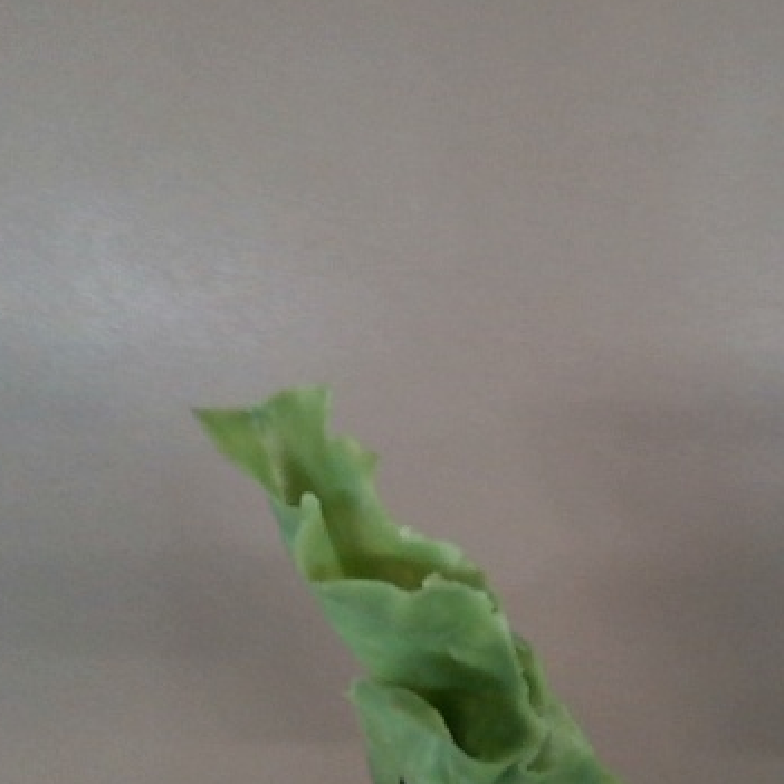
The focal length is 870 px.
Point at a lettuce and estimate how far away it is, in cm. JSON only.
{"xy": [461, 713], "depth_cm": 13.4}
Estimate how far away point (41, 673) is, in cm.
34.2
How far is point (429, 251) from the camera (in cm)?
31.4
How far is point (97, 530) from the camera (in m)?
0.33
